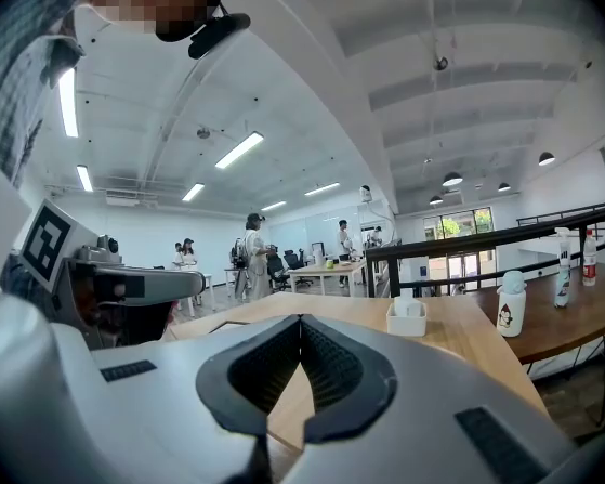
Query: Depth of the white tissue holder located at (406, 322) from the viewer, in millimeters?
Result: 436 mm
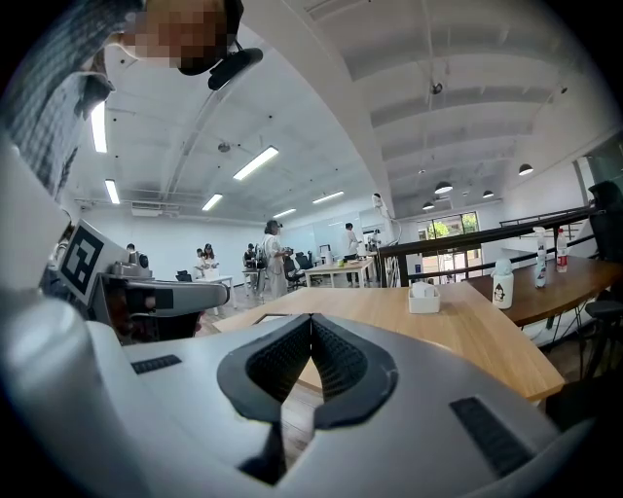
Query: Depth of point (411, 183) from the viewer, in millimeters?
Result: 5175 mm
